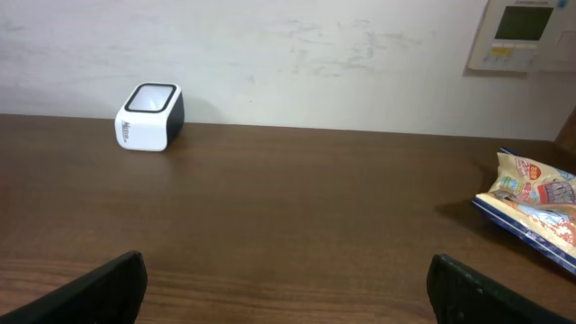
the spot at (553, 206) camera range: 37.5 centimetres
lens-to-spot at (376, 273) distance: 30.5 centimetres
camera-nearest of the spot at (104, 166) and the spot at (214, 89): the spot at (104, 166)
